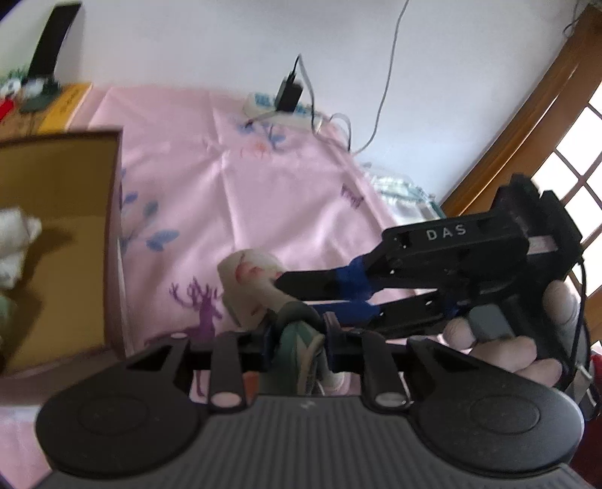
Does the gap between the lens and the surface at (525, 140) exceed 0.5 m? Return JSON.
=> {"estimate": true}
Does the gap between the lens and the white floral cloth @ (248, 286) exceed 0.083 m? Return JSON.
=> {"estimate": true}
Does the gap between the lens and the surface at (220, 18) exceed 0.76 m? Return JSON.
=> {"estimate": false}
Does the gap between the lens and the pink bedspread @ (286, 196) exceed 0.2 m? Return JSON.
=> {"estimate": true}
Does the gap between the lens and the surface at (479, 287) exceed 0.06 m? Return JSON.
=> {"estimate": true}
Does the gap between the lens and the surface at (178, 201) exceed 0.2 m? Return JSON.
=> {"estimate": true}
